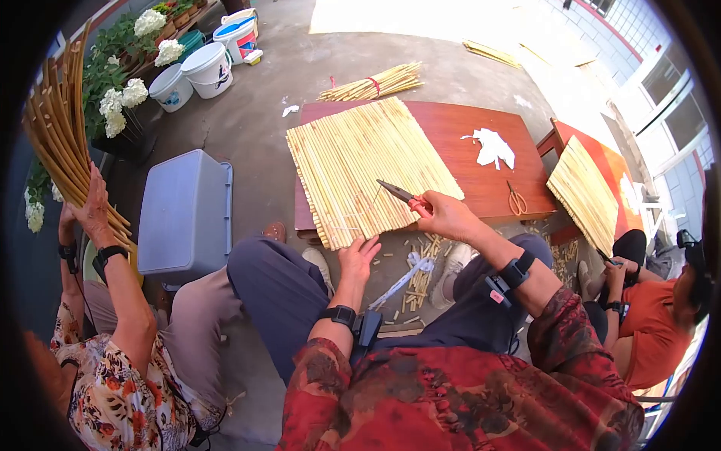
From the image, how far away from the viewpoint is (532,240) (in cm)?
37.3

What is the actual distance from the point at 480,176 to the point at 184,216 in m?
0.96

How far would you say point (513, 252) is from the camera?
0.960 feet

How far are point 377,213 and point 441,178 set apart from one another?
22.3 centimetres

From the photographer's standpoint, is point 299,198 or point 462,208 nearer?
point 462,208

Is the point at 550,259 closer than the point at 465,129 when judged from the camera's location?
Yes

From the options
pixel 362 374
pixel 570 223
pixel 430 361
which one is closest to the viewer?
pixel 430 361

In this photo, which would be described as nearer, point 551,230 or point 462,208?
point 462,208

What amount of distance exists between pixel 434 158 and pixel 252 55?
120.5cm

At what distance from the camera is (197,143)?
2.904 ft

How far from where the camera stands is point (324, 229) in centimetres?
54.0

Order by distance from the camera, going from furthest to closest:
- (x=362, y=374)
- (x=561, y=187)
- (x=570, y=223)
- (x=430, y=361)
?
(x=570, y=223)
(x=561, y=187)
(x=362, y=374)
(x=430, y=361)

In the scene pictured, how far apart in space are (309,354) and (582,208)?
943mm

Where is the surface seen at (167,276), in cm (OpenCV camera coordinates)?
(-78.9, 21.1, 70.1)

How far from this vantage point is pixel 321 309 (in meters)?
0.41

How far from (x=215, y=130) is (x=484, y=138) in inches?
46.75

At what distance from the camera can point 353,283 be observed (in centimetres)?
44.4

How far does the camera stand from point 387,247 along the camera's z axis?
0.78 meters

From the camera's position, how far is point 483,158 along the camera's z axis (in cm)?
68.2

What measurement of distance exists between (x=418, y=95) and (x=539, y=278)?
1.04 meters

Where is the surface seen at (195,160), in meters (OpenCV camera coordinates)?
(-0.571, -0.222, 0.641)

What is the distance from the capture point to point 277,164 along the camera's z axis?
2.825ft

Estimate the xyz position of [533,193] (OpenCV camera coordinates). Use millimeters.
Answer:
(605, -110, 654)
